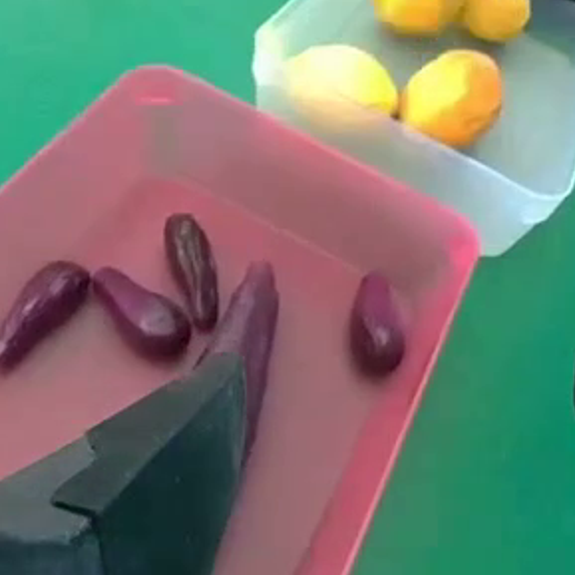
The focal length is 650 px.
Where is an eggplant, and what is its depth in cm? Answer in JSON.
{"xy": [52, 295], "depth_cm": 28.7}
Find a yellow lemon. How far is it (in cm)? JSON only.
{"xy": [414, 0], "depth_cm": 45.6}
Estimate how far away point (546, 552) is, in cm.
29.8
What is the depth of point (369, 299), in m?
0.329
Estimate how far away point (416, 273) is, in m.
0.336
